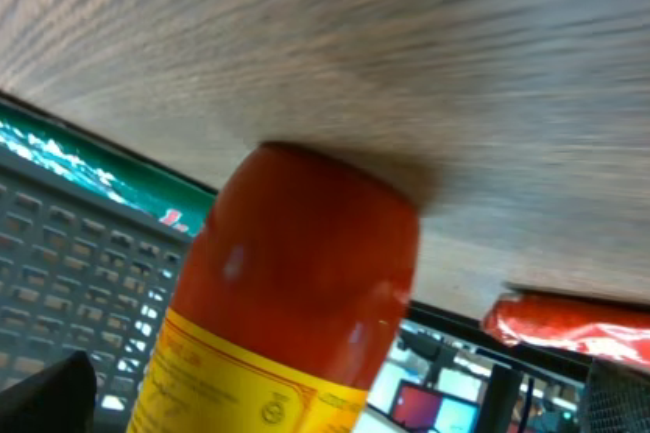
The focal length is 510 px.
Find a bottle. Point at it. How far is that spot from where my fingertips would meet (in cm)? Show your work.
Where the fingertips would meet: at (337, 383), depth ≈ 9.5 cm
Bottle: at (289, 302), depth ≈ 11.5 cm
Ahead = object depth − fingertip depth = 11.5 − 9.5 = 2.0 cm
Right of the fingertips ≈ -1.1 cm
Down from the fingertips ≈ -1.1 cm
Total distance = √(ahead² + right² + down²) = √(2.0² + (-1.1)² + (-1.1)²) = 2.5 cm
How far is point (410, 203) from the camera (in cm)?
13.8
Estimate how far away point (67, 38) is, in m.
0.120
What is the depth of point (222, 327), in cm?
11.6
